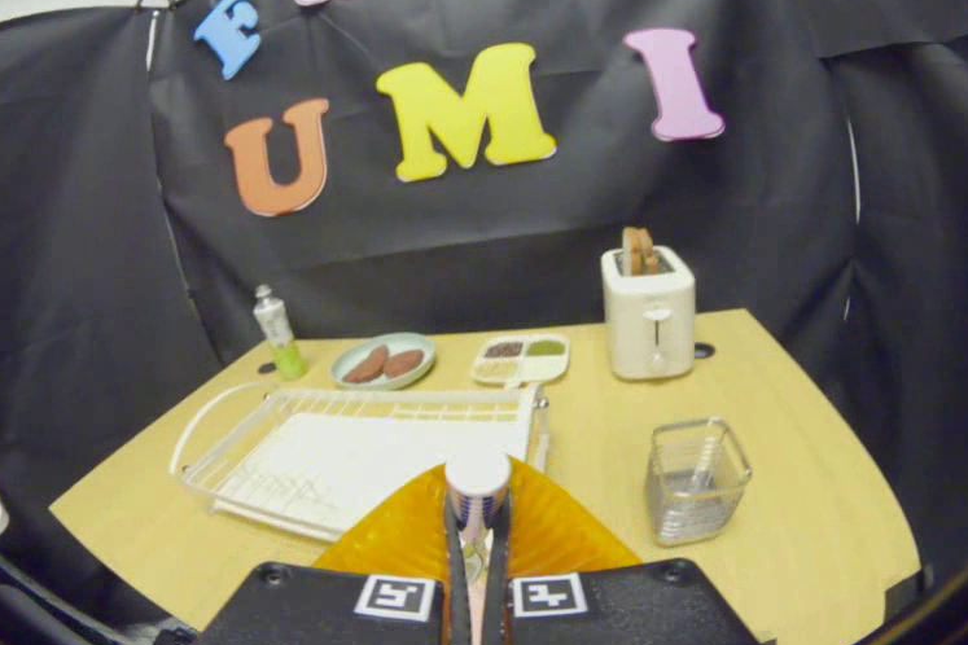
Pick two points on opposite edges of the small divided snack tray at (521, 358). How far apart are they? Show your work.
True span: about 15.9 cm
Opposite edges: (474, 363), (568, 356)
Apparent span = sqrt((568 - 474)^2 + (363 - 356)^2) = 94 px
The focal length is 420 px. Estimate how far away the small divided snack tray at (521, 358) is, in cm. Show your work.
Depth = focal length * true span / apparent span = 420 * 15.9 / 94 = 71.0 cm
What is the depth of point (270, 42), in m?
0.758
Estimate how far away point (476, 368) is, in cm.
68.9
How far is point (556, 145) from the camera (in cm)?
80.2
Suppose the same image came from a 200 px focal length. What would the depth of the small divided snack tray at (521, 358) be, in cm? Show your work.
Depth = focal length * true span / apparent span = 200 * 15.9 / 94 = 33.8 cm
